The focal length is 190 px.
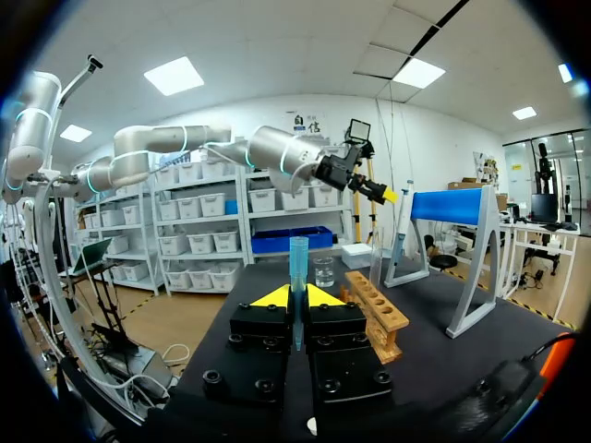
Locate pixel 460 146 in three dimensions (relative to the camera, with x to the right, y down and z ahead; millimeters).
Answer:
(3209, -1398, 2702)

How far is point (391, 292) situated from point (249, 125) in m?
2.64

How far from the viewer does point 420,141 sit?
2642 mm

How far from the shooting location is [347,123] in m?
2.53

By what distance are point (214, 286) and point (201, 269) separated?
1.071 ft

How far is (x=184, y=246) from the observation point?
2.10 metres

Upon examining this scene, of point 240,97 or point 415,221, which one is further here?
point 240,97

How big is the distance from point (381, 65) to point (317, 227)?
2281mm

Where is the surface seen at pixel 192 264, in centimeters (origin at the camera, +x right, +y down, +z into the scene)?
(-143.0, 64.3, 227.4)

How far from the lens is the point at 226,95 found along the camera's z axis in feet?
7.33

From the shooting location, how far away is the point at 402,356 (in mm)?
228

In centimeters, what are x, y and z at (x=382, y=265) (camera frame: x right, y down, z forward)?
(32.0, 18.8, 68.4)

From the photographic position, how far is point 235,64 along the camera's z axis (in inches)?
63.32

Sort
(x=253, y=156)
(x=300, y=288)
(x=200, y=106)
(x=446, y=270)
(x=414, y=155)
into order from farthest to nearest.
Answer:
1. (x=414, y=155)
2. (x=200, y=106)
3. (x=446, y=270)
4. (x=253, y=156)
5. (x=300, y=288)

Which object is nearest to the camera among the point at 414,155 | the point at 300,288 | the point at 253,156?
the point at 300,288

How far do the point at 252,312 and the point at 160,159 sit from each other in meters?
3.25

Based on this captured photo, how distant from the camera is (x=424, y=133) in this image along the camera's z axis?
264.1 centimetres

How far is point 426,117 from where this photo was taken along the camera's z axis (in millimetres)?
2633

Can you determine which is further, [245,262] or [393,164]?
[393,164]

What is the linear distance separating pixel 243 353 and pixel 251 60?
7.912ft

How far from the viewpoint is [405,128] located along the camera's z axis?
8.581ft

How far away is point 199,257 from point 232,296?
171.7 centimetres
